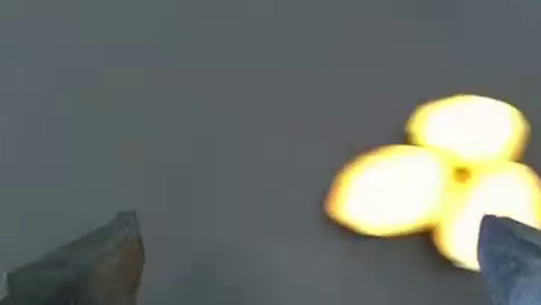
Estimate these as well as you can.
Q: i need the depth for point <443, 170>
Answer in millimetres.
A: 324 millimetres
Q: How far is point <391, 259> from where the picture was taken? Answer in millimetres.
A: 343 millimetres
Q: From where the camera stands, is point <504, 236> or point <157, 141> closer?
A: Point <504, 236>
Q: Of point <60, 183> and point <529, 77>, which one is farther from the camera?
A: Point <529, 77>
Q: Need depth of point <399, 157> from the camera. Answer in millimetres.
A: 324 millimetres
